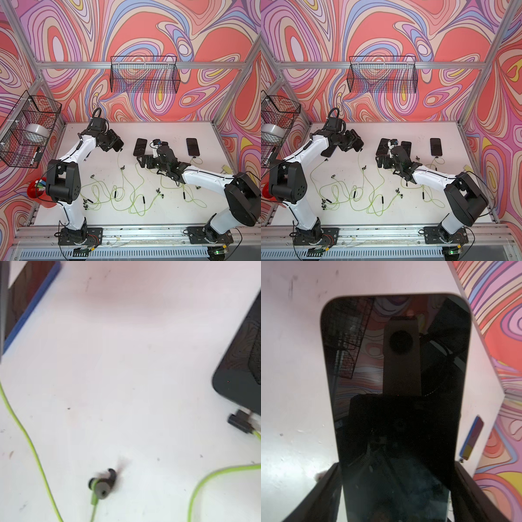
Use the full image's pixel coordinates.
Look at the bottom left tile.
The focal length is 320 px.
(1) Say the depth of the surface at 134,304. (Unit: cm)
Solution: around 33.7 cm
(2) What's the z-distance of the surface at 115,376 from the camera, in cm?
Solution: around 31.3 cm
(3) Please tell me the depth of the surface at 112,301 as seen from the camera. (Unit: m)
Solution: around 0.358 m
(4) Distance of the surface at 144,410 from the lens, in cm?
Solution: around 28.1 cm
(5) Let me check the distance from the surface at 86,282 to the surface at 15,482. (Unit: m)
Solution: around 0.228 m
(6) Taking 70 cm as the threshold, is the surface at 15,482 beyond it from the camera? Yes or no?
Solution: no
